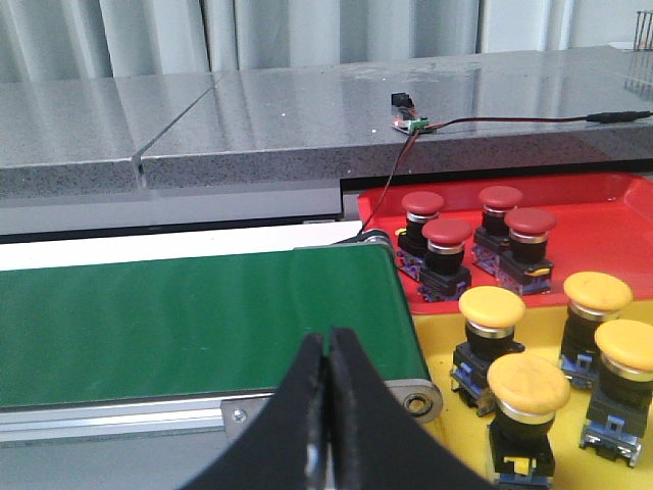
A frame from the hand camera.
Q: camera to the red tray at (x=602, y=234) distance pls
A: ~0.516 m
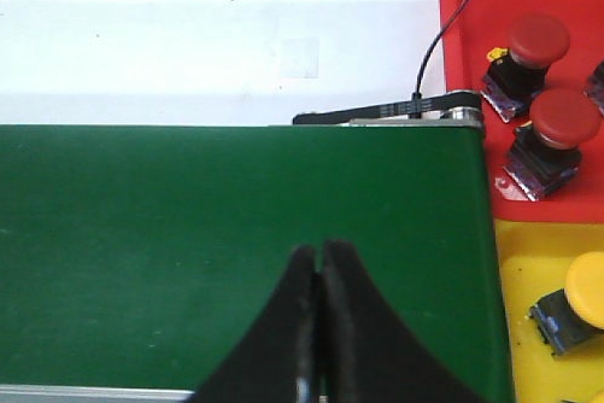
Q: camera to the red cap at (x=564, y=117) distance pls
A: ~0.326 m
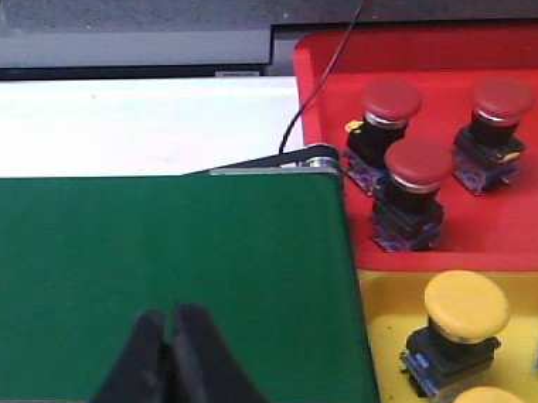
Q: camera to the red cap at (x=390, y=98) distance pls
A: ~0.441 m
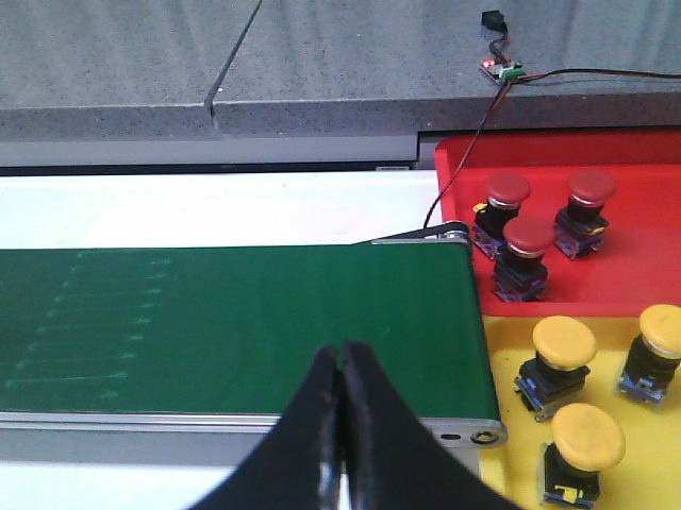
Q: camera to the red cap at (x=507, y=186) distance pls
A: ~0.442 m
